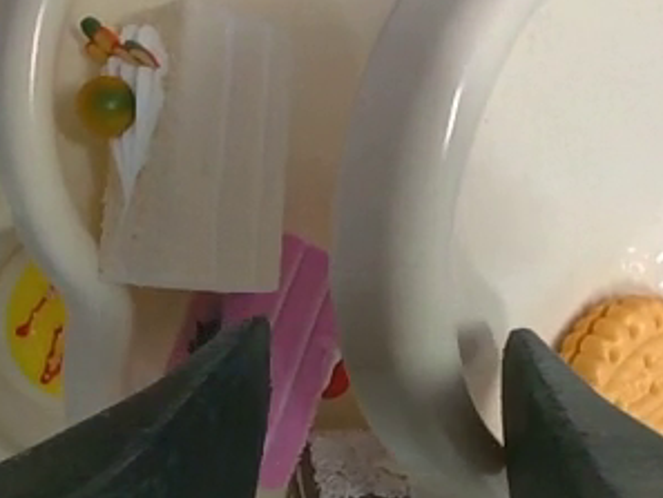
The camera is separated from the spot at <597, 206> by 16.1cm.
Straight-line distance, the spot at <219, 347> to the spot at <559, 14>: 7.7cm.
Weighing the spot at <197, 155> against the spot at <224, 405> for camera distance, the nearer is the spot at <224, 405>.
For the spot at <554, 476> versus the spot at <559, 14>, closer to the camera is the spot at <554, 476>.
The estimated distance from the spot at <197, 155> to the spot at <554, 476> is 13.4cm.
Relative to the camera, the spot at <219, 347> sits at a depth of 13.0cm.
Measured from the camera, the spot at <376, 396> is 13.0cm away.
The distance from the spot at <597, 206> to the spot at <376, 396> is 6.1cm.
